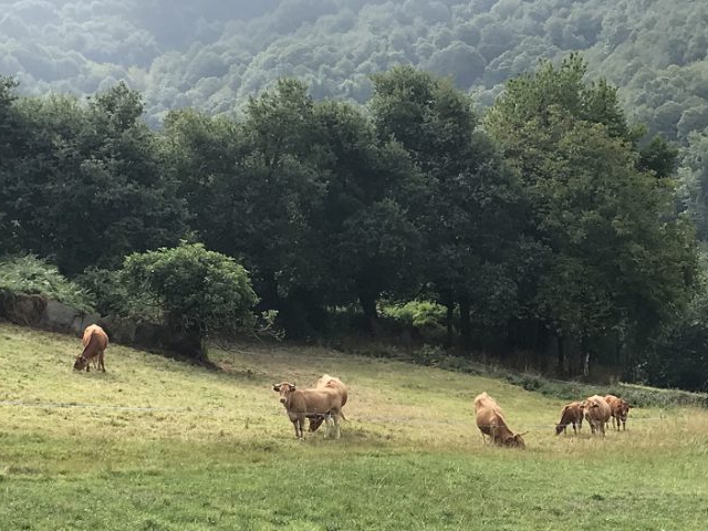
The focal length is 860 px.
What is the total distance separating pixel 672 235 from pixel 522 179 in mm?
8706

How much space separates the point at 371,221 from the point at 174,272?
14655 millimetres

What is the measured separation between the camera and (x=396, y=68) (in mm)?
52104

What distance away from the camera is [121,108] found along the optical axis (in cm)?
4526

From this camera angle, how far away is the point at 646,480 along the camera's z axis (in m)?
18.9

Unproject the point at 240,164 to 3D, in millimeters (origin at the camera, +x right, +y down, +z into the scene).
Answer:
(-6259, -5586, 47493)

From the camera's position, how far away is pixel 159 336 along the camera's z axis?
1401 inches

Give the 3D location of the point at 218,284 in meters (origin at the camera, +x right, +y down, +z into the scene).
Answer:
(-5.22, 0.75, 33.14)

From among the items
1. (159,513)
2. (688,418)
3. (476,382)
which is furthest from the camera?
(476,382)

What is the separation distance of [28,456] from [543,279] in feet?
112

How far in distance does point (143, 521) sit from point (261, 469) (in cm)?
402

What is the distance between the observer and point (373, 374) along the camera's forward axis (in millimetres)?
38030

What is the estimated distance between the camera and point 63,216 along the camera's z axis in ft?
139

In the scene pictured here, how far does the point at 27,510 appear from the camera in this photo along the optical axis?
1306 cm

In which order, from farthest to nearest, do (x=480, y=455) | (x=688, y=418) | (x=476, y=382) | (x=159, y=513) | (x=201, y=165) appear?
(x=201, y=165) → (x=476, y=382) → (x=688, y=418) → (x=480, y=455) → (x=159, y=513)

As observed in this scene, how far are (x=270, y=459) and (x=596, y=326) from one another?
31.9m

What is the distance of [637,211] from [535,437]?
23954 mm

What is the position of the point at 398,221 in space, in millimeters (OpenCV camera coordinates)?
(2350, -2296, 45410)

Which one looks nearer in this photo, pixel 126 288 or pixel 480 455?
pixel 480 455

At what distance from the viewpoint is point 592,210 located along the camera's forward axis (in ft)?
151

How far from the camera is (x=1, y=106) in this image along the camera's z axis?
142 feet

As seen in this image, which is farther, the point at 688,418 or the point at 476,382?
the point at 476,382

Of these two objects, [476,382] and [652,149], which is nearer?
[476,382]
